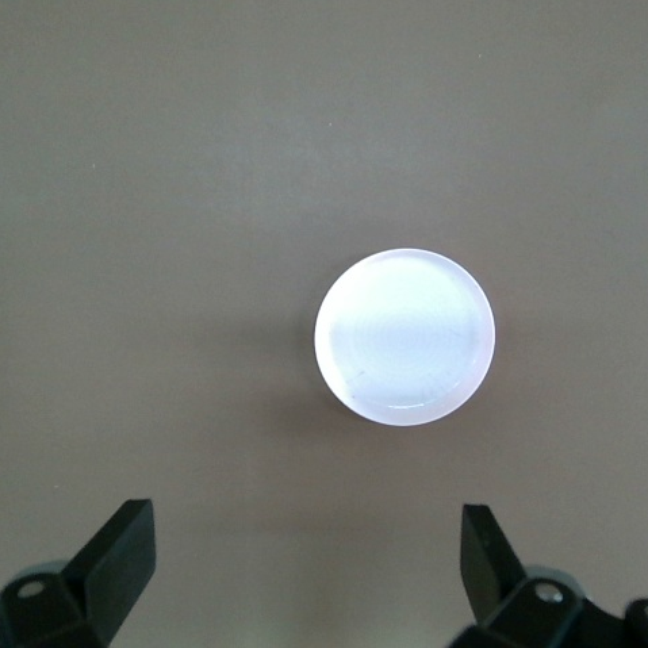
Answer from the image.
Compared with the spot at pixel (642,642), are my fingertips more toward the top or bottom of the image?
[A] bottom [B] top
[B] top
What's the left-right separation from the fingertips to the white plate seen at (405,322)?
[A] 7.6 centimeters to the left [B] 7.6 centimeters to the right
[B] 7.6 centimeters to the right
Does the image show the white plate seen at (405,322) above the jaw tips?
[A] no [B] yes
[B] yes
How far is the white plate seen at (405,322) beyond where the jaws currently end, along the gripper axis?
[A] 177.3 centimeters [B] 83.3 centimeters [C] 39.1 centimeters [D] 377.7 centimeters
[C] 39.1 centimeters
